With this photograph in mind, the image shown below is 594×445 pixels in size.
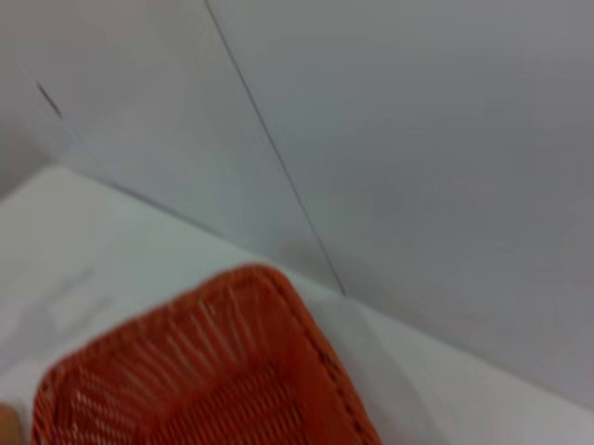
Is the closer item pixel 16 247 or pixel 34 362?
pixel 34 362

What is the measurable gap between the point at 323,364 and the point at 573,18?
0.279 metres

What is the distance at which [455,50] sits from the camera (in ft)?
0.700

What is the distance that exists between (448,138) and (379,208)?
104 mm

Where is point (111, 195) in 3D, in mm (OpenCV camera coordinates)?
(-276, -41, 813)

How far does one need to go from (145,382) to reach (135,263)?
227 mm

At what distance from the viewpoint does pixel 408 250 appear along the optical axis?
37.4 cm

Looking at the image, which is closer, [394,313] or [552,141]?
[552,141]

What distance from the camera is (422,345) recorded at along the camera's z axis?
1.560ft

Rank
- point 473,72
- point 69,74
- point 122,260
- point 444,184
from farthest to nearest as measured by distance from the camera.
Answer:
point 122,260
point 69,74
point 444,184
point 473,72

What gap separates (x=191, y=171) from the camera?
1.764ft

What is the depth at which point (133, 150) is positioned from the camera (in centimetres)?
61.0

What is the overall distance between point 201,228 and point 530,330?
0.418 m

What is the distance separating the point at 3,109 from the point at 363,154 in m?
0.745

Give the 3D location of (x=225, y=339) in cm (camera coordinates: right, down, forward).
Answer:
(-6.9, 10.2, 49.5)

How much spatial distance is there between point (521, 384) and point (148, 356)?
11.63 inches

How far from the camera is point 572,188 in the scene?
0.230 meters

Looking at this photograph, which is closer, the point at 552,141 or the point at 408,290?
the point at 552,141

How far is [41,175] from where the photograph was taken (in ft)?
3.069

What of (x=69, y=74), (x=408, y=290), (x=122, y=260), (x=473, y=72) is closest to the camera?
(x=473, y=72)

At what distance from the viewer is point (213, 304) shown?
466 mm

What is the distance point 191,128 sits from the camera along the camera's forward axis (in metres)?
0.454

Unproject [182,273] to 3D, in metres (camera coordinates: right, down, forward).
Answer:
(-0.137, 0.057, 0.639)
